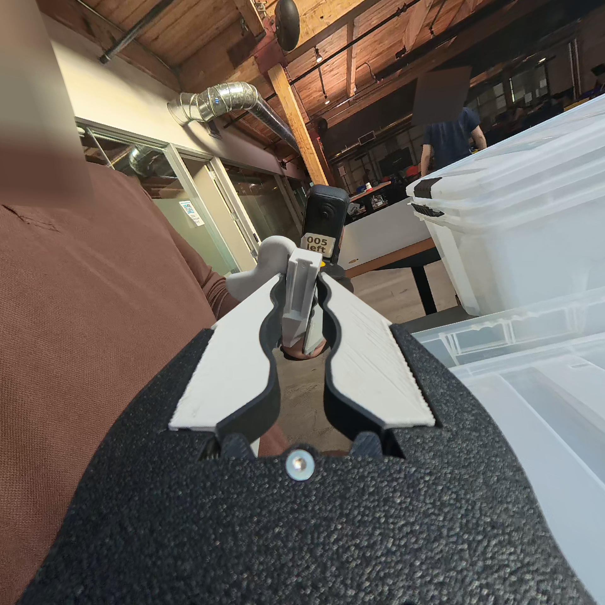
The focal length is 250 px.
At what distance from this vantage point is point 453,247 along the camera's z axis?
23.06 inches

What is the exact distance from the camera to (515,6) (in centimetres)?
450.0

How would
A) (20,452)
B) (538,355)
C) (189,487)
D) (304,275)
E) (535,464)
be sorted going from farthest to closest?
(538,355)
(535,464)
(20,452)
(304,275)
(189,487)

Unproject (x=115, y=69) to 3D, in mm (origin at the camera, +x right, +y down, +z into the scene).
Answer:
(-1723, -2140, 2334)

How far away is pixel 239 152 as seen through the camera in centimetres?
459.4

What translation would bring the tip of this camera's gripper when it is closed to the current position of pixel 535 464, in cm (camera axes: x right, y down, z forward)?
(20.3, 15.5, 6.9)

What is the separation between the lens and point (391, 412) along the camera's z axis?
6.6 cm

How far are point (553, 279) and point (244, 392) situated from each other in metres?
0.470

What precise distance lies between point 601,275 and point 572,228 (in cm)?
8.9

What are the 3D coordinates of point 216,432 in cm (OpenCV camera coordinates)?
(-2.1, 3.2, 6.2)

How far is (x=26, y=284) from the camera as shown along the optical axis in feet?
0.627

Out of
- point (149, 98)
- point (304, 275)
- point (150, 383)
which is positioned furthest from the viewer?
point (149, 98)

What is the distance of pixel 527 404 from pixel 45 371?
453mm

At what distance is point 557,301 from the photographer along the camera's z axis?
0.363 m

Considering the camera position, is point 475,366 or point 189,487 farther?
point 475,366

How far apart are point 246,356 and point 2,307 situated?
8.28 inches

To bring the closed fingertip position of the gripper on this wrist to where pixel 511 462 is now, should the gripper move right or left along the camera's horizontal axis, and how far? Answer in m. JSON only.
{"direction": "right", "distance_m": 0.047}

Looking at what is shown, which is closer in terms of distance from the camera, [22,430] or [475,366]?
[22,430]

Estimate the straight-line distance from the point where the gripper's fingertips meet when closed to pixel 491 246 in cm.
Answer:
34.0

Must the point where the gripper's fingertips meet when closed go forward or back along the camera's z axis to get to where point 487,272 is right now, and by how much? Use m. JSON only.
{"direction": "forward", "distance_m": 0.254}

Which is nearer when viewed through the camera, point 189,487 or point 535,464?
point 189,487

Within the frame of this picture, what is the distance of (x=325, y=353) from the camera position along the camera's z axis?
226.1 cm

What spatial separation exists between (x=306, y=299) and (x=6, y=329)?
0.204 meters

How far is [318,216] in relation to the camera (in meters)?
0.271

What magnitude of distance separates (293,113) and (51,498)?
13.403 feet

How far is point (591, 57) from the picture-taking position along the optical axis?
15.001ft

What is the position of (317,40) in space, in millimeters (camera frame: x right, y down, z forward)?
(186, -3192, 3096)
